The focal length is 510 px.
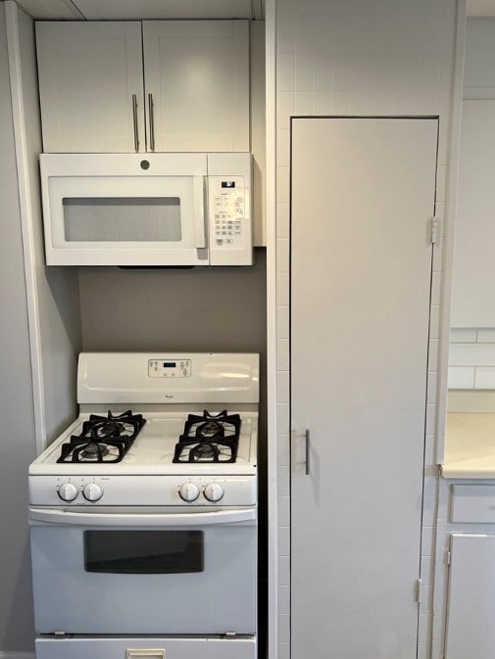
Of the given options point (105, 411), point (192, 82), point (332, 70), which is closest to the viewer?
point (332, 70)

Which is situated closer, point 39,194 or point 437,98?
point 437,98

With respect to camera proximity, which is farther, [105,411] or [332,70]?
[105,411]

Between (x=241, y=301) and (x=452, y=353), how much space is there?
2.86ft

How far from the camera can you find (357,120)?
1.48 m

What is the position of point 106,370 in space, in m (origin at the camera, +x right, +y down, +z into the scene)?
(-0.55, 0.16, 2.03)

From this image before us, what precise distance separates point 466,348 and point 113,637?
1.62m

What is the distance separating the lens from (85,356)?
6.67ft

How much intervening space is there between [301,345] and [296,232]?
35 centimetres

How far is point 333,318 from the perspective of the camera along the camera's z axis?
1.57 m

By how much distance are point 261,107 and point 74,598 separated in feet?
5.64

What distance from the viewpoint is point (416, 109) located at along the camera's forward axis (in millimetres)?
1470

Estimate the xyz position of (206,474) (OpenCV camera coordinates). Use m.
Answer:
(-0.12, 0.44, 1.58)

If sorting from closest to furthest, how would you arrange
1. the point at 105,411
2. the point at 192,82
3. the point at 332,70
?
the point at 332,70
the point at 192,82
the point at 105,411

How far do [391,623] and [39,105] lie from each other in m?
2.10

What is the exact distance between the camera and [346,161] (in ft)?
4.92

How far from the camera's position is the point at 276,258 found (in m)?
1.55

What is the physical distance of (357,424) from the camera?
1.62 m

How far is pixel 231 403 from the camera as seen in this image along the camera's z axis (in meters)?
2.04

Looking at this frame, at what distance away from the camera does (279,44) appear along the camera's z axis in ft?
4.76

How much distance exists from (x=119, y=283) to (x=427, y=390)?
125 centimetres

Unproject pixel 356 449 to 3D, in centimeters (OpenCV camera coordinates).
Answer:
(34, 38, 163)

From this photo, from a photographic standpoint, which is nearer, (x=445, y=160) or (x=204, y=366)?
(x=445, y=160)
